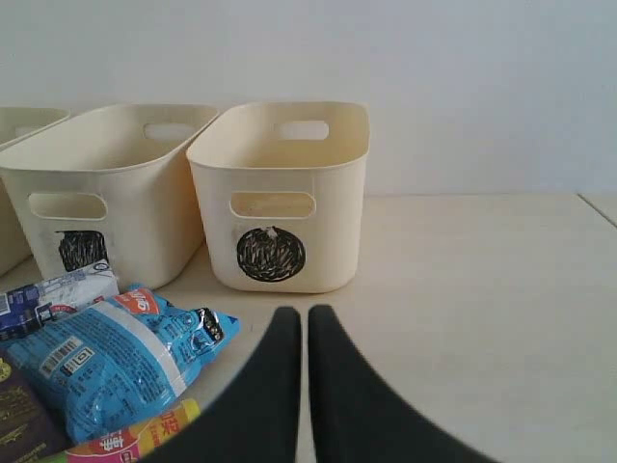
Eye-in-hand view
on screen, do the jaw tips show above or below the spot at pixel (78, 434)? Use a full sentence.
The jaw tips appear above the spot at pixel (78, 434) in the photo.

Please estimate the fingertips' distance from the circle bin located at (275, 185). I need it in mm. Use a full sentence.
The separation between the fingertips and the circle bin located at (275, 185) measures 304 mm.

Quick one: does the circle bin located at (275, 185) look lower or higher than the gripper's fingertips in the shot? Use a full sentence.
In the shot, the circle bin located at (275, 185) appears higher than the gripper's fingertips.

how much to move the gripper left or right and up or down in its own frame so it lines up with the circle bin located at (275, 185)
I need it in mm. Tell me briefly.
Move the gripper 24 mm left and 53 mm down.

